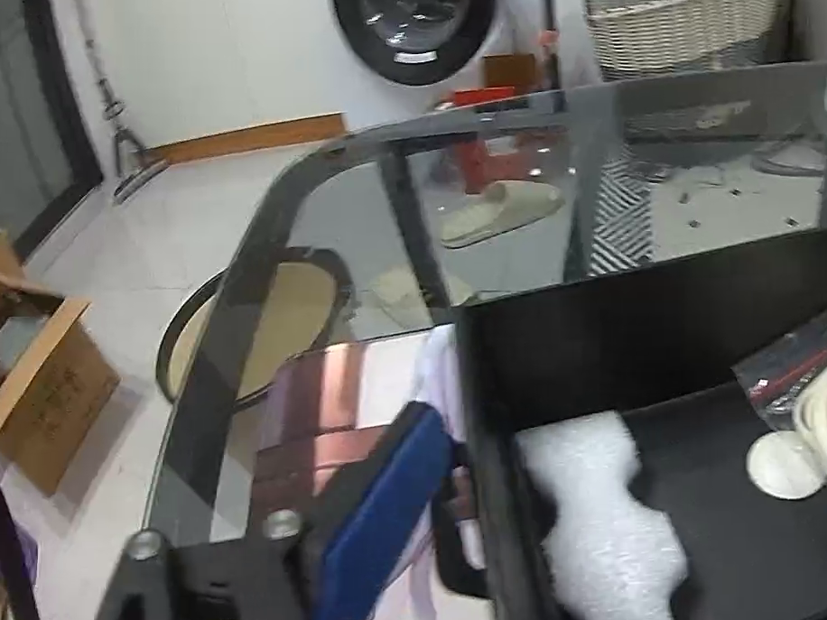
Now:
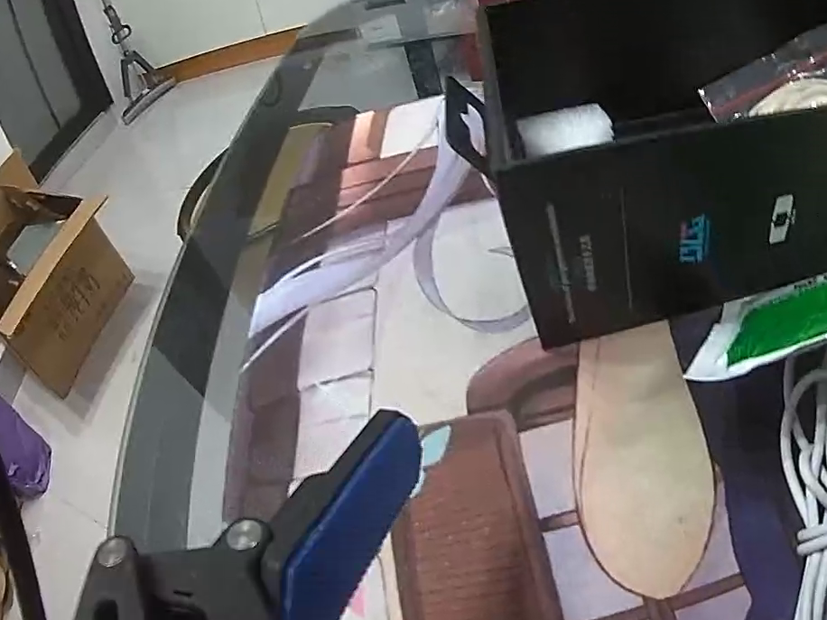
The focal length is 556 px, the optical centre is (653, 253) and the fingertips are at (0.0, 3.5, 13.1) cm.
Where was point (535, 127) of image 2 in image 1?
[539, 450]
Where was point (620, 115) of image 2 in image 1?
[639, 401]
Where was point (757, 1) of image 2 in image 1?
[800, 262]
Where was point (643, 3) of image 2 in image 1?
[660, 281]
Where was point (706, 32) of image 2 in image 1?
[740, 300]
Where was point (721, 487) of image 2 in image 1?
out of view
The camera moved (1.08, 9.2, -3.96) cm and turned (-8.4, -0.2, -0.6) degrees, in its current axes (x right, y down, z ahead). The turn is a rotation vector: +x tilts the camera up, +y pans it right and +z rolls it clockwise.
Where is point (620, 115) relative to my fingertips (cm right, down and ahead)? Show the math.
In image 1: (639, 401)
Lens distortion: small
Corrected for the turn = (639, 401) rotated by (8.4, 0.2, 0.6) degrees = (640, 316)
Shift in y = 316 − 115 = 201 px
Pixels from centre = 316 − 253 = 63 px
Depth = (focal length × move down − pixels from centre × move ahead) / shift = (556 × 9.2 − 63 × (-3.96)) / 201 = (5115.2 − (-249.48)) / 201 = 5364.68 / 201 = 26.7 cm
Right of the camera ≈ -1.6 cm
Down from the camera ≈ -6.8 cm
From the fingertips = (right, down, depth) − fingertips = (-1.6, -6.8, 26.7) − (0.0, 3.5, 13.1) = (-1.6, -10.3, 13.6) cm
Between the fingers? no
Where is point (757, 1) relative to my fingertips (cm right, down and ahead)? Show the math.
In image 1: (800, 262)
Lens distortion: too large to triangulate
Estimated depth ≈ 23.5 cm
Right of the camera ≈ 4.8 cm
Down from the camera ≈ -11.7 cm
From the fingertips = (right, down, depth) − fingertips = (4.8, -11.7, 23.5) − (0.0, 3.5, 13.1) = (4.8, -15.2, 10.4) cm
Between the fingers? no
